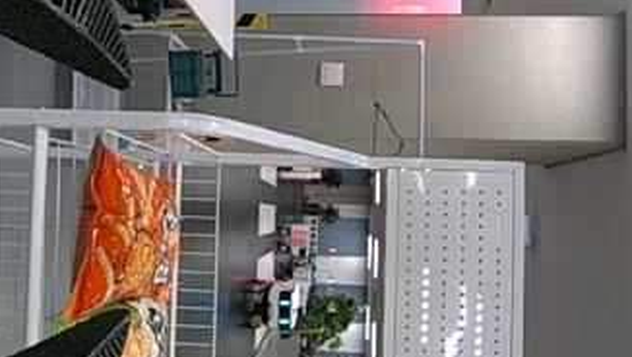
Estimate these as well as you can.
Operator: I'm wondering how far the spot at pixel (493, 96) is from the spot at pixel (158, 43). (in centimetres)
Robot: The distance from the spot at pixel (158, 43) to the spot at pixel (493, 96) is 180.5 centimetres.
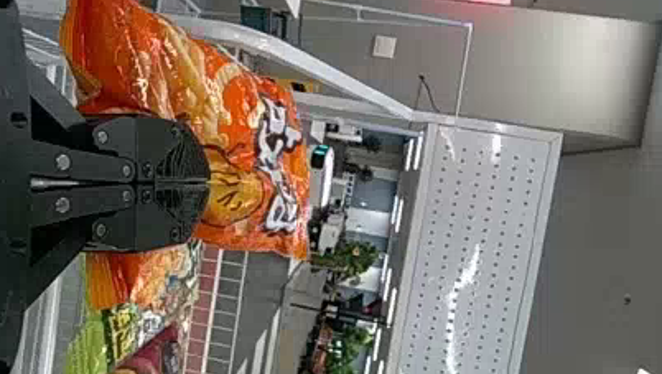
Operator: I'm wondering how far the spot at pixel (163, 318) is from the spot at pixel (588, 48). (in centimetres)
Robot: The distance from the spot at pixel (588, 48) to the spot at pixel (163, 318) is 250.0 centimetres.
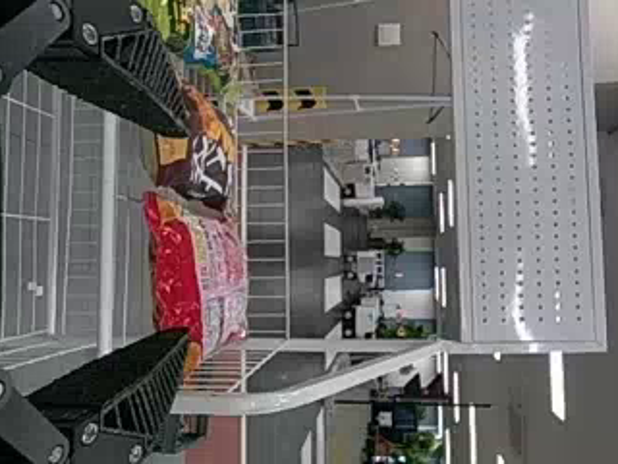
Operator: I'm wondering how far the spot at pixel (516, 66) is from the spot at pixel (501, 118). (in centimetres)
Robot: The distance from the spot at pixel (501, 118) to the spot at pixel (516, 66) is 7.7 centimetres.
